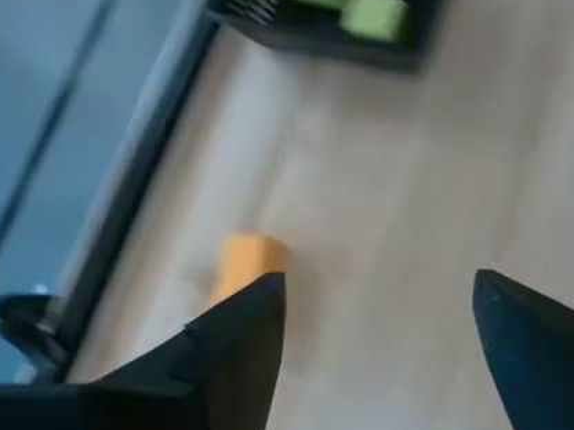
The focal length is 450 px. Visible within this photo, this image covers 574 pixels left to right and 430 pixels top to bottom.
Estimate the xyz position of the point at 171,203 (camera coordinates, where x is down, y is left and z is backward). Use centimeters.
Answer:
(-0.9, 8.6, -35.4)

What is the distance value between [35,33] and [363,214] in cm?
232.2

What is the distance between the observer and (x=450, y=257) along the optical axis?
0.260 m

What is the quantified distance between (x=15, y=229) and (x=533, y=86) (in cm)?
198.0

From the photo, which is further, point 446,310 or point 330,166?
point 330,166

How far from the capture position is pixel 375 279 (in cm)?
27.6

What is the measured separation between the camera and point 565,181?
24.2cm

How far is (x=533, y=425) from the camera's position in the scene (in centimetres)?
7.6

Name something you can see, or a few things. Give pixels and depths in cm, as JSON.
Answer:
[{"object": "orange block", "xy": [246, 262], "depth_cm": 28.5}]

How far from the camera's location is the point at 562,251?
0.235m

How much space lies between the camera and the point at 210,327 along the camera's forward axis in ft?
0.251

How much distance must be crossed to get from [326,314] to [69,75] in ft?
6.755

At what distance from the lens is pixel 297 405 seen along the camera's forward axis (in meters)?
0.280

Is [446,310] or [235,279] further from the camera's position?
[235,279]

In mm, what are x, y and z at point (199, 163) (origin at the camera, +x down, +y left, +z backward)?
(-39, 65, -352)

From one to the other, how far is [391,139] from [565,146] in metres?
0.106

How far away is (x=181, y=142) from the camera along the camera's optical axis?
0.363 meters

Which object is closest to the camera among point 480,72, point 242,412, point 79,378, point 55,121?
point 242,412
